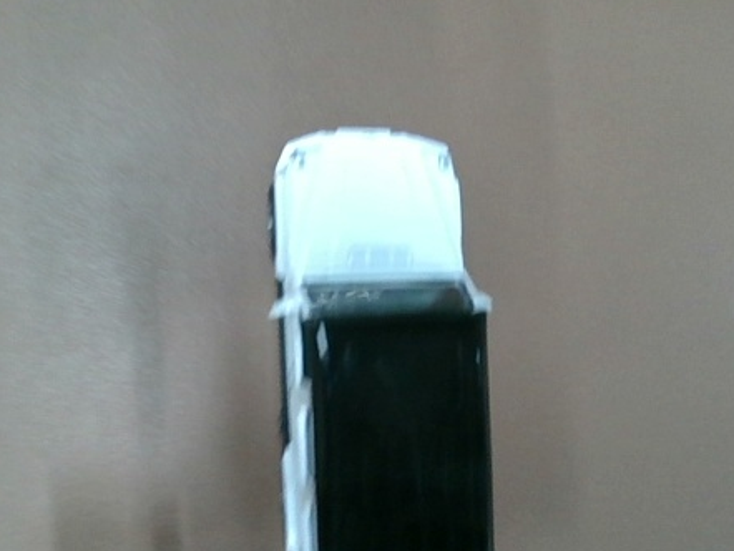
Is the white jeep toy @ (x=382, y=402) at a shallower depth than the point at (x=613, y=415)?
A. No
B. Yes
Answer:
B
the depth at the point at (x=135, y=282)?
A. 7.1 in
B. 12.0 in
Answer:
A
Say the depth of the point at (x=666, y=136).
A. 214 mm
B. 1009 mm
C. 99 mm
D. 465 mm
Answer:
A
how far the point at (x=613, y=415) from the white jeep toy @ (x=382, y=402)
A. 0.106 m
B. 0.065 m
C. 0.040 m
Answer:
A
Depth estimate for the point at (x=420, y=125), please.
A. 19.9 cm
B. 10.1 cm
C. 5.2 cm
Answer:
A
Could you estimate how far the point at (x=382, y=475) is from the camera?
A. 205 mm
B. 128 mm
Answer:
B
